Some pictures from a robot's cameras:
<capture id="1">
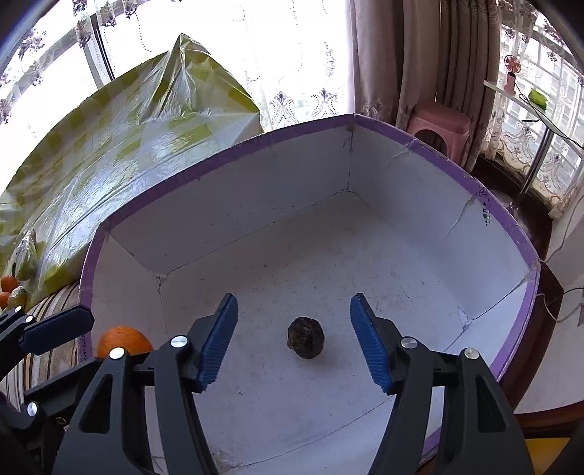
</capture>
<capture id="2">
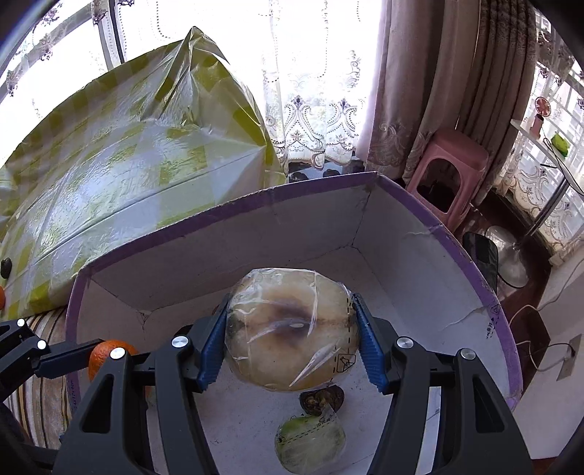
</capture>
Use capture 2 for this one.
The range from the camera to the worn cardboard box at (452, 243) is 148 millimeters.
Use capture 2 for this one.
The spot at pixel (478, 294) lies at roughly 129 millimeters from the camera.
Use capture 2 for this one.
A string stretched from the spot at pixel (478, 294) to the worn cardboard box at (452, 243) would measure 47 millimeters.
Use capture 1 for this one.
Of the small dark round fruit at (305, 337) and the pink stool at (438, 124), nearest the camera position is the small dark round fruit.
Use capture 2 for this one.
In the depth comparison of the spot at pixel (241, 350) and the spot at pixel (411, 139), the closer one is the spot at pixel (241, 350).
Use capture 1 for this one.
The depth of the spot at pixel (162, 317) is 217 millimeters.
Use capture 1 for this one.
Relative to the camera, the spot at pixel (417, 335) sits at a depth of 179 millimeters.
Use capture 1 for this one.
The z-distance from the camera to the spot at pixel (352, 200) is 290 millimeters.
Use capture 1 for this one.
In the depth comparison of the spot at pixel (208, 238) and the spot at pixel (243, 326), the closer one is the spot at pixel (243, 326).
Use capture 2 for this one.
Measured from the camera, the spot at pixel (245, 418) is 166 millimeters away.
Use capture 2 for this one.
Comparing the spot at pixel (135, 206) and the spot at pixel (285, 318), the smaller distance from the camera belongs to the spot at pixel (285, 318).
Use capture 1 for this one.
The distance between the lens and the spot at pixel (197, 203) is 210 millimeters.
